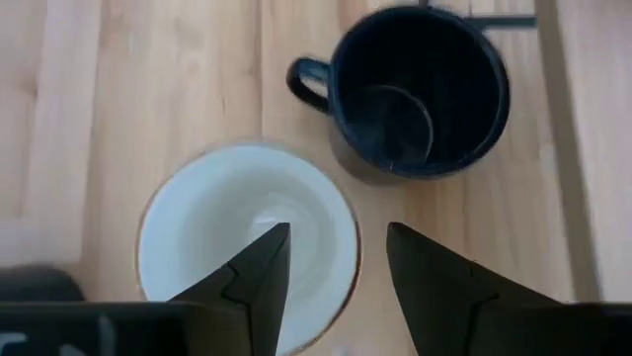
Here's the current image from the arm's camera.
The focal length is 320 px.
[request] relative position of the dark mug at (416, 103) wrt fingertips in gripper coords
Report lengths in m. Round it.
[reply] right by 0.07 m; up by 0.02 m; forward by 0.17 m
